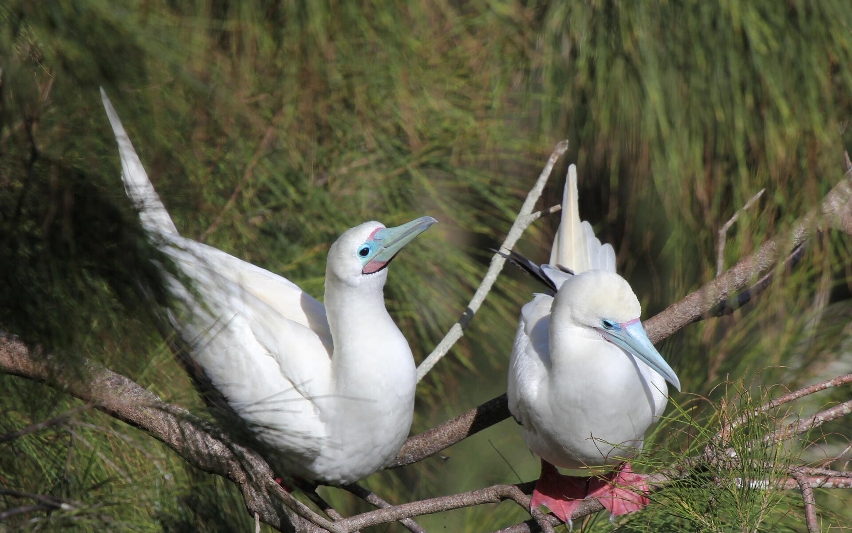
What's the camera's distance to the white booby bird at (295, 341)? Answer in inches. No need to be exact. 42 inches
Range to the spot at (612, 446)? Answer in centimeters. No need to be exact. 106 centimeters
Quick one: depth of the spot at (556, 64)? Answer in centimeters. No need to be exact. 139 centimeters
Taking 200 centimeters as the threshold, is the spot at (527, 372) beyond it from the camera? nope
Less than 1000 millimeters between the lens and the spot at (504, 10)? nope
